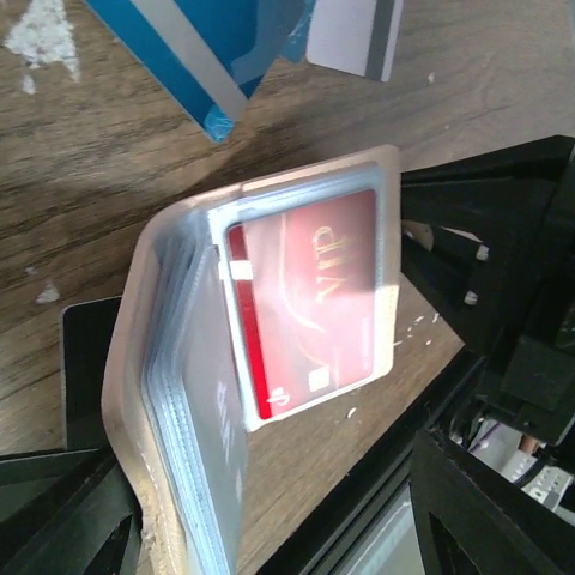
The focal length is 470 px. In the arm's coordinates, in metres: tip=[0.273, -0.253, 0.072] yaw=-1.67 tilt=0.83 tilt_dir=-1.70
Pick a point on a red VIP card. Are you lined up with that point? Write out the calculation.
Red VIP card: pixel (302, 266)
Where the gripper would land if lowered vertically: (216, 418)
Gap right in the picture ≈ 0.060 m
Gap up in the picture ≈ 0.012 m
Picture right, in the arm's axes = (cos(yaw), sin(yaw)) = (cos(-1.67), sin(-1.67)) = (-0.099, -0.995)
Picture up, in the arm's axes = (-sin(yaw), cos(yaw)) = (0.995, -0.099)
Move = gap right · picture right + gap up · picture up = 0.060 · (-0.099, -0.995) + 0.012 · (0.995, -0.099) = (0.006, -0.061) m
Goal = tip + move = (0.273, -0.253) + (0.006, -0.061) = (0.279, -0.314) m
Length of the move = √(0.006² + (-0.061)²) = 0.061 m
Lined up (within 0.02 m)? 0.061 ≥ 0.02, so no
